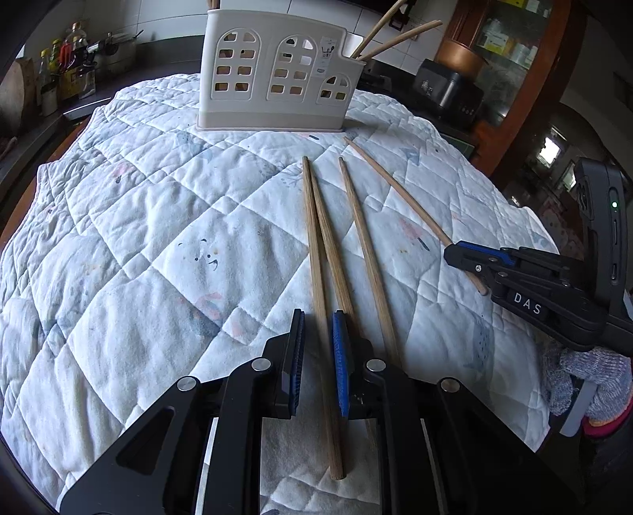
Question: For this image, determine the depth of the surface at (442, 291). Answer in mm. Roughly is fine.
Answer: 165

Question: whether the surface at (289, 162) is farther from the viewer than the surface at (173, 428)
(Y/N)
Answer: Y

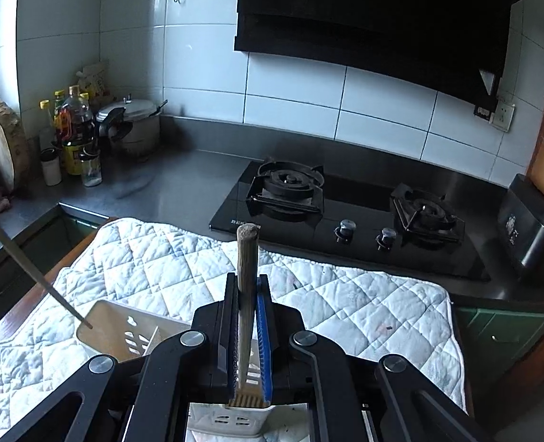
Question: For this image, determine the depth of the surface at (114, 209). Answer in mm. Roughly is fine.
Answer: 668

Question: whether the surface at (115, 149) is farther from the viewer than the surface at (363, 321)
(Y/N)
Answer: Y

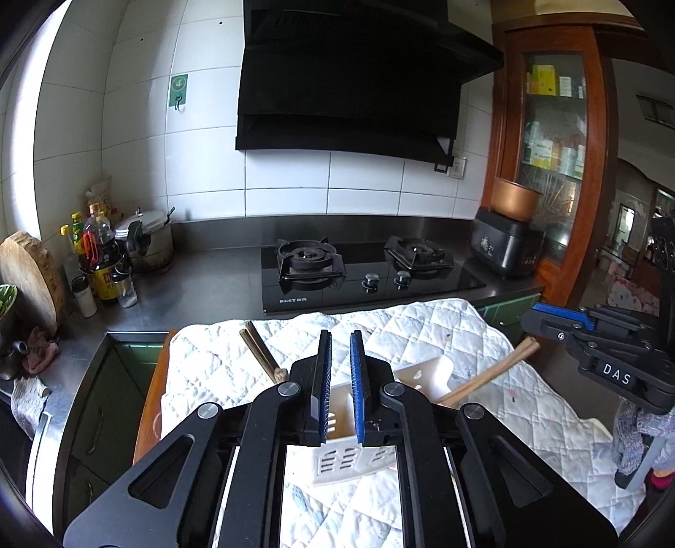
Question: For this image, determine the depth of the surface at (391, 203). Answer in mm. Roughly is fine.
Answer: 1103

Question: whether the surface at (353, 462) is farther from the viewer than the surface at (543, 167)
(Y/N)
Answer: N

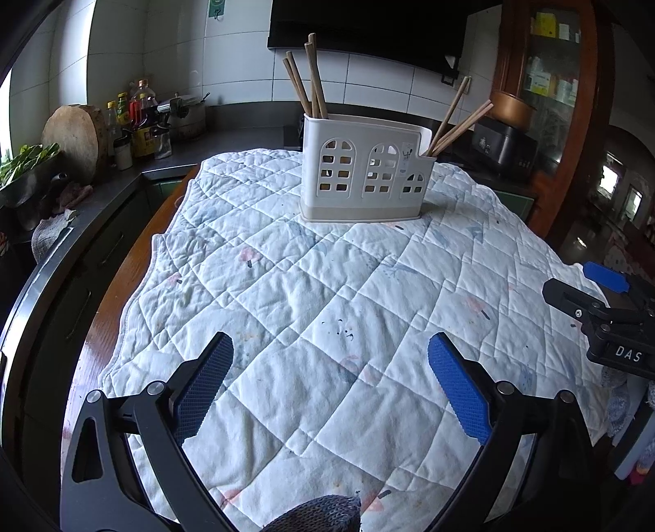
Question: For this image, determine the depth of the surface at (516, 295). Answer in mm. Roughly is fine.
Answer: 272

Question: whether the surface at (183, 91) is farther from the viewer than the surface at (139, 111)
(Y/N)
Answer: Y

